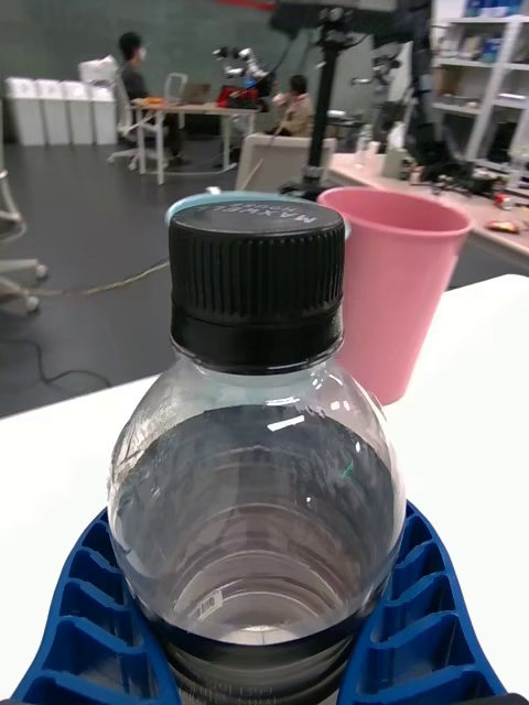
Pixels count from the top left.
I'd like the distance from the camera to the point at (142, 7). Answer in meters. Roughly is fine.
Around 5.7 m.
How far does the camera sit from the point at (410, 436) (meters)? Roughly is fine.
The point at (410, 436) sits about 0.5 m away.
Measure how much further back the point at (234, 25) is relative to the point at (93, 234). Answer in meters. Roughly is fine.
Around 3.1 m, I think.
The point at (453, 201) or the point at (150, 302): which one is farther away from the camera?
The point at (150, 302), by depth.
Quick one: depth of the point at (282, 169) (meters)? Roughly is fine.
About 1.9 m.
